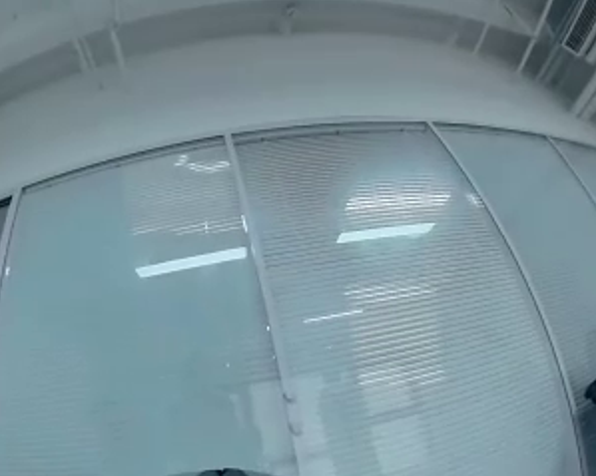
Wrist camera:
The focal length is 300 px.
Question: Does pixel column 224, row 116 or pixel column 46, row 305 sit farther from the camera?
Answer: pixel column 224, row 116

Question: Tell me the distance between the camera and pixel column 339, row 421.
Answer: 31.4 in

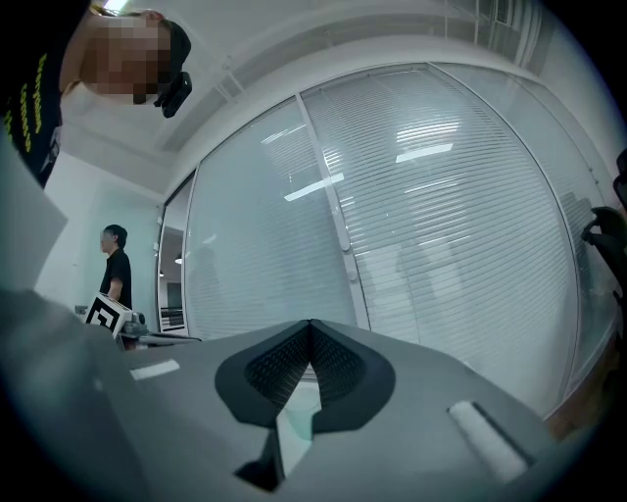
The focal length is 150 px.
Question: Does pixel column 302, row 119 or pixel column 305, row 290 sit farther from the camera?
Answer: pixel column 302, row 119

Question: Tell me the distance between the camera and pixel column 299, row 224.
Answer: 22.8 in

